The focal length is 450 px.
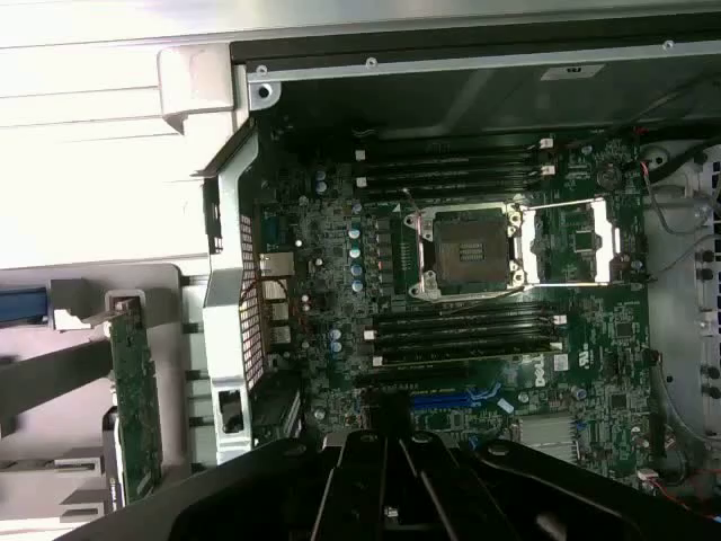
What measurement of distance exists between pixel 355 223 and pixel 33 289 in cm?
24.0

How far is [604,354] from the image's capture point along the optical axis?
14.05 inches

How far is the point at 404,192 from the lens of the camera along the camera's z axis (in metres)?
0.349

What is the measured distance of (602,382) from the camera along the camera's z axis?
35.8 centimetres

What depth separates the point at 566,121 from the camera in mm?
336

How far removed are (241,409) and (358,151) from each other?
0.208 meters

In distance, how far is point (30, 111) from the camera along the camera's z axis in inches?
14.37

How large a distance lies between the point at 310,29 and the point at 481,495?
383mm

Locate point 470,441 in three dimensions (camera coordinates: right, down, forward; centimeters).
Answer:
(8.9, 13.3, 35.5)

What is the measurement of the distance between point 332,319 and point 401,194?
0.369 ft

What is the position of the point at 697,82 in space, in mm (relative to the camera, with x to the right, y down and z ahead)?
(208, -119, 269)

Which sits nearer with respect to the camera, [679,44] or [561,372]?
[679,44]

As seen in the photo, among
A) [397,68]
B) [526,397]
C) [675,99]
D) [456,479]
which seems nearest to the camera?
[456,479]

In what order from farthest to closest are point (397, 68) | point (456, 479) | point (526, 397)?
point (526, 397), point (397, 68), point (456, 479)

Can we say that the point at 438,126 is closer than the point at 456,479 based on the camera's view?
No

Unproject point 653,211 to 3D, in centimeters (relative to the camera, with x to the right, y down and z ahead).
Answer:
(24.0, -5.3, 35.7)

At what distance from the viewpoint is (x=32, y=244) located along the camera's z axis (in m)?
0.369

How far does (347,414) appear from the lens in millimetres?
355

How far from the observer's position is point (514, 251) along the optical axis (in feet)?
1.146

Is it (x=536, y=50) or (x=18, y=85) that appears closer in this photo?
(x=536, y=50)

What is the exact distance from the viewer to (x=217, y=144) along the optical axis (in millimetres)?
203

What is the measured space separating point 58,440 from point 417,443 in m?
0.386

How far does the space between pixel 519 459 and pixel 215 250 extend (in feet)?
0.550
